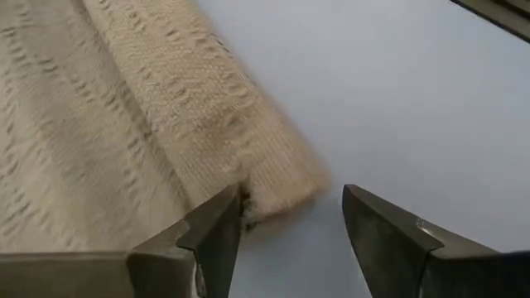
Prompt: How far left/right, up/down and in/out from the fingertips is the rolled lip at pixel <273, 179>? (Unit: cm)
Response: Left by 0.8 cm, up by 0.7 cm, forward by 0.3 cm.

